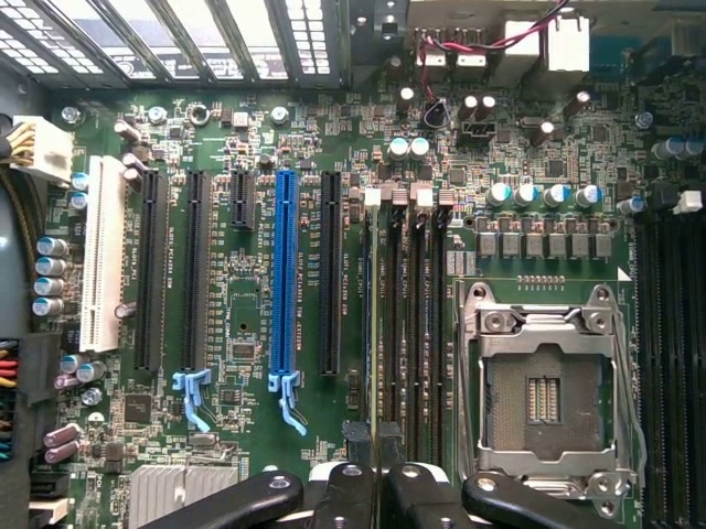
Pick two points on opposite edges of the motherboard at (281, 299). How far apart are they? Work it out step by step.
Physical span ≈ 28.2 cm
Edge pixels: (35, 300), (661, 298)
Span in pixels = √((661 - 35)² + (300 - 298)²) = 626 px
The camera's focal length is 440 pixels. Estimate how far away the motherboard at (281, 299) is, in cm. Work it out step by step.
Distance = focal length × physical span / span in pixels = 440 × 28.2 / 626 = 19.8 cm
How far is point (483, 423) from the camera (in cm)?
19.0
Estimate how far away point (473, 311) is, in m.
0.195
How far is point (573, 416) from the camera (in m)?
0.191
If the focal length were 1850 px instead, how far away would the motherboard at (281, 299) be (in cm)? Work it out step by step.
Distance = focal length × physical span / span in pixels = 1850 × 28.2 / 626 = 83.3 cm
